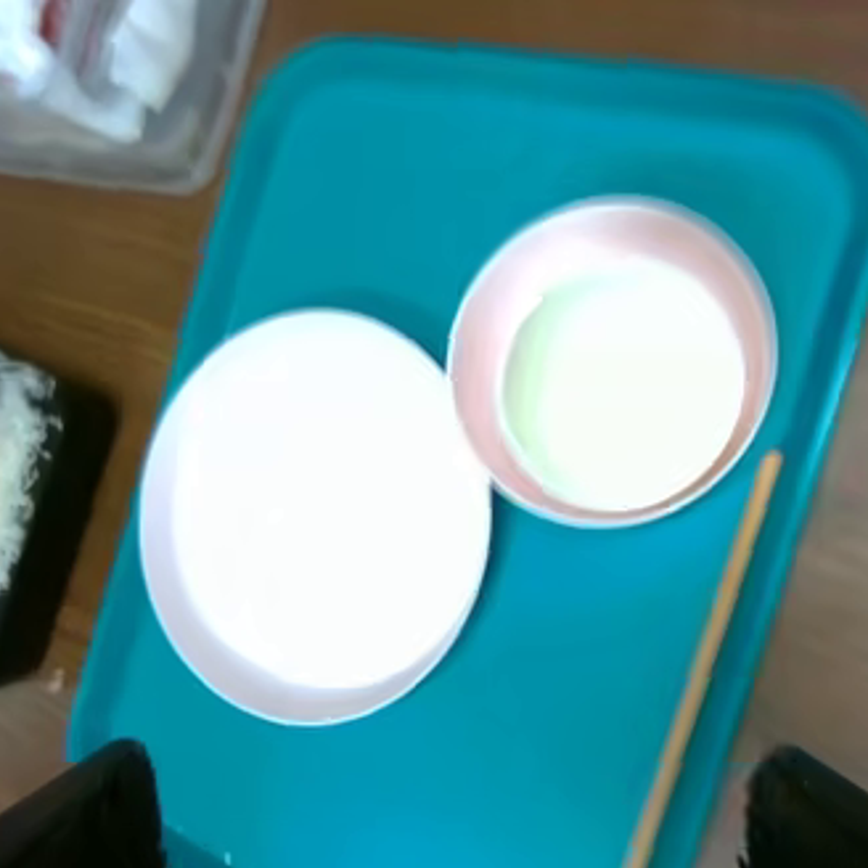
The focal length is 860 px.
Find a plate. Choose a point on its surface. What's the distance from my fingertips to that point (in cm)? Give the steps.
Where the fingertips would meet: at (448, 788), depth ≈ 9.5 cm
Plate: at (313, 514), depth ≈ 41.4 cm
Ahead = object depth - fingertip depth = 41.4 - 9.5 = 31.9 cm
Right of the fingertips ≈ -6.6 cm
Down from the fingertips ≈ -1.5 cm
Distance = √(ahead² + right² + down²) = √(31.9² + (-6.6)² + (-1.5)²) = 32.6 cm
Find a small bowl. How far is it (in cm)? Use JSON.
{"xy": [615, 371], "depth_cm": 35.3}
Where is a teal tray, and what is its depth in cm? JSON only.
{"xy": [776, 160], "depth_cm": 34.2}
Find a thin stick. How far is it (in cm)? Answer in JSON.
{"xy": [697, 665], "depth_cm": 33.9}
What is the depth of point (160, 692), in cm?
44.5
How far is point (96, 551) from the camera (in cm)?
47.0
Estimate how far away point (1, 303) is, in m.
0.516
